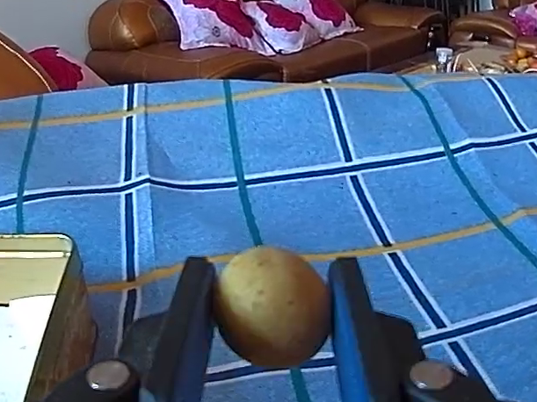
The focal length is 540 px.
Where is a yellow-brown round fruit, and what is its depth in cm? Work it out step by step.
Pixel: (269, 300)
Edges: (272, 247), (272, 367)
Size in the image = 367 - 247 = 120 px
Physical size ≈ 2.5 cm
Distance = focal length · physical size / size in the image = 540 · 2.5 / 120 = 11.2 cm
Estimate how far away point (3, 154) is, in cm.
36.6
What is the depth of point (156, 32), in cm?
247.0
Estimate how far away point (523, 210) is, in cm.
33.4
